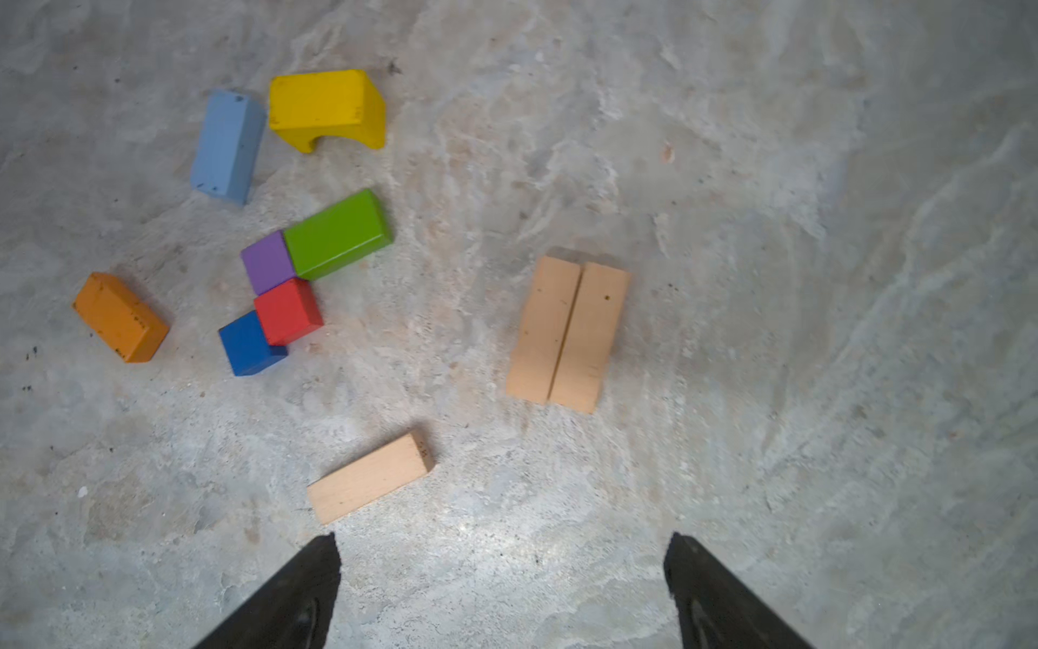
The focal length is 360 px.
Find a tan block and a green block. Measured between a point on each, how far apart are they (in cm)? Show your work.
Tan block: at (557, 276), depth ≈ 20.1 cm
Green block: at (344, 233), depth ≈ 21.8 cm
Offset across the image ≈ 12.8 cm
Depth offset = 21.8 - 20.1 = 1.7 cm
Straight-line distance = √(offset across the image² + depth offset²) = √(12.8² + 1.7²) = 12.9 cm
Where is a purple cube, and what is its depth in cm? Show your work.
Location: (268, 262)
Edge pixels: (259, 240), (277, 285)
Size in pixels = √((277 - 259)² + (285 - 240)²) = 48 px
True size ≈ 2.9 cm
Depth = focal length · true size / size in pixels = 360 · 2.9 / 48 = 21.8 cm
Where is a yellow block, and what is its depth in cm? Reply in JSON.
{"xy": [322, 104], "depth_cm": 20.6}
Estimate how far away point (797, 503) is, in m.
0.20
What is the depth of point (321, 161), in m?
0.24
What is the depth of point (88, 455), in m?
0.26
